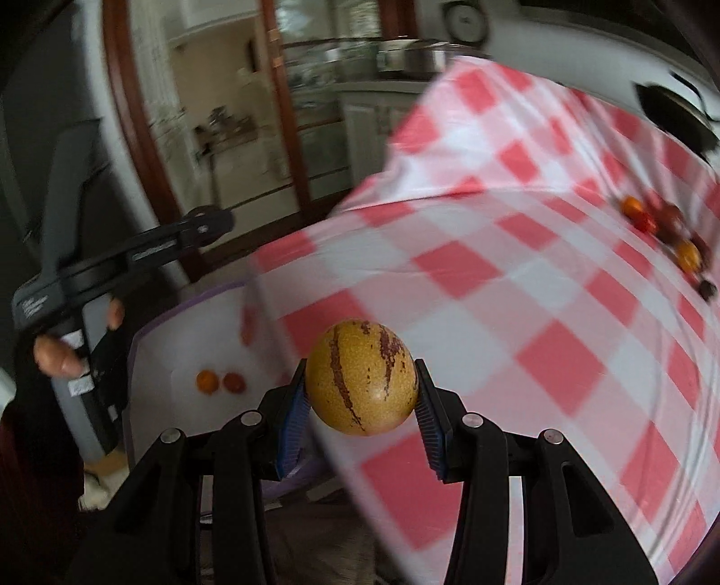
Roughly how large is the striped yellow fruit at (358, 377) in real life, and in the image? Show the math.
Actual size ≈ 4.0 cm
Edge pixels: (305, 377), (416, 377)
Size in the image = 416 - 305 = 111 px
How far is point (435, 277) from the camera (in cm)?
20.7
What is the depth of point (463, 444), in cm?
6.9
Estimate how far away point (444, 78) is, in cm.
23.4
